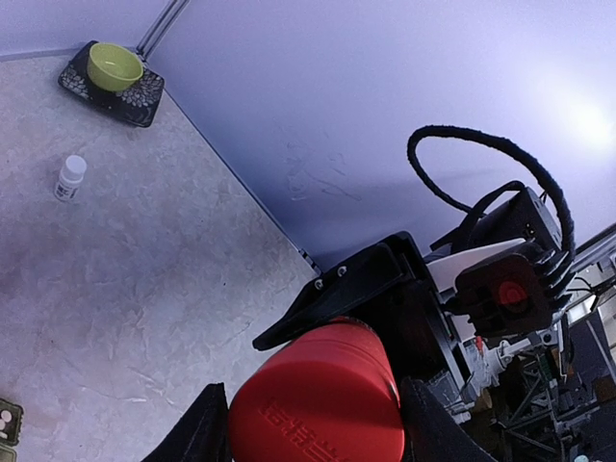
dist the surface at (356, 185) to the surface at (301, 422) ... 26 inches
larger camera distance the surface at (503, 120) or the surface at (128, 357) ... the surface at (503, 120)
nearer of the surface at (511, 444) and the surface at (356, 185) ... the surface at (356, 185)
